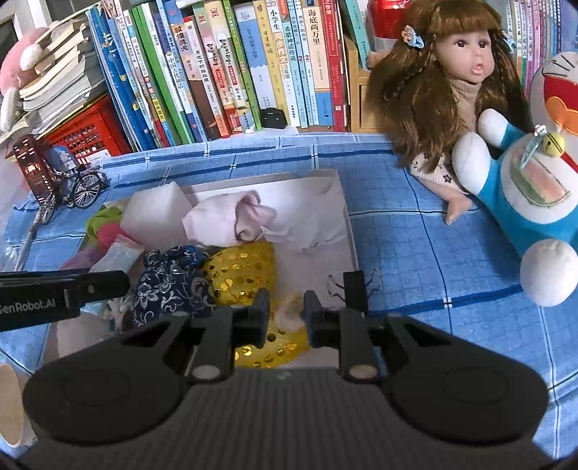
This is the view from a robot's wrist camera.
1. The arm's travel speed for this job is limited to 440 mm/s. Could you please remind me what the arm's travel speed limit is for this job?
The arm's travel speed is limited to 440 mm/s.
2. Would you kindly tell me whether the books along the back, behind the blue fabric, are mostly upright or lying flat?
Most of them are standing upright, with some leaning a little.
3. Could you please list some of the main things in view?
I can see a row of books, a doll with long brown hair, a blue and white plush toy, a box holding cloths, a small model bicycle and a black gripper.
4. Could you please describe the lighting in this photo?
Bright and fairly even.
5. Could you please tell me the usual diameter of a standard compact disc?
A standard compact disc is 120 millimetres in diameter.
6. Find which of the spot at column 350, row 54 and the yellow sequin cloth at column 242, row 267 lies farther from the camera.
spot at column 350, row 54
